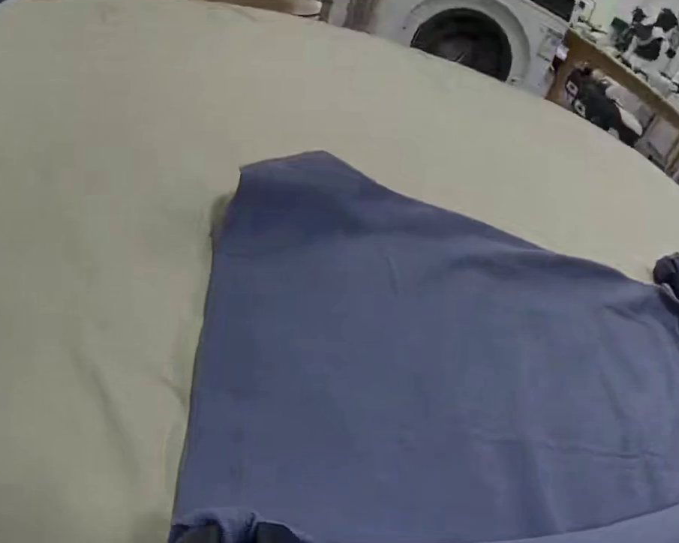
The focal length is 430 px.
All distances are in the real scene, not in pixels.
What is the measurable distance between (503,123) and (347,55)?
23.0 centimetres

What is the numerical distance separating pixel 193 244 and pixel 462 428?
15.9cm

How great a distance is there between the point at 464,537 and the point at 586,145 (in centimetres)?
77.6

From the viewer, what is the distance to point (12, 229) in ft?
0.582

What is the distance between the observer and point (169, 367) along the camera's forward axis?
0.159m

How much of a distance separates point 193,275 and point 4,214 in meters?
0.116

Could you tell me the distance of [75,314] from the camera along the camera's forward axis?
0.159 metres

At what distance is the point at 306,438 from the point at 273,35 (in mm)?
555

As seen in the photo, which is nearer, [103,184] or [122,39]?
[103,184]

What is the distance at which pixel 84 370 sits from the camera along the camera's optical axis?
0.471ft

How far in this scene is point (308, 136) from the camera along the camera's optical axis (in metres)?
0.334

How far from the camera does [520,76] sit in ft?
4.244

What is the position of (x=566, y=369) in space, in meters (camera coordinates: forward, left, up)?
(0.236, -0.140, -0.052)

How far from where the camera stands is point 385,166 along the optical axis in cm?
33.8

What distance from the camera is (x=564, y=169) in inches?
21.03

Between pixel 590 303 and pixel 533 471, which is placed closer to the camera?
pixel 533 471

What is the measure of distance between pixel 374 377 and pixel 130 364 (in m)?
0.105

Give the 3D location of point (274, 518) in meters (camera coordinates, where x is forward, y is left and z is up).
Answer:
(0.131, 0.020, -0.086)

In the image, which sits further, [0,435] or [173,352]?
[173,352]

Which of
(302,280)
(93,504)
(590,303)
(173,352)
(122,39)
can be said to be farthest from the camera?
(122,39)

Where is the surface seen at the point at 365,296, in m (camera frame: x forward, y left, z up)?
(0.215, -0.013, -0.012)

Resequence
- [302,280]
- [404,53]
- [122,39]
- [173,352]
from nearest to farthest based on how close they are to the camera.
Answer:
[173,352] < [302,280] < [122,39] < [404,53]

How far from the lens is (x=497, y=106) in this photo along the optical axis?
62.8 centimetres
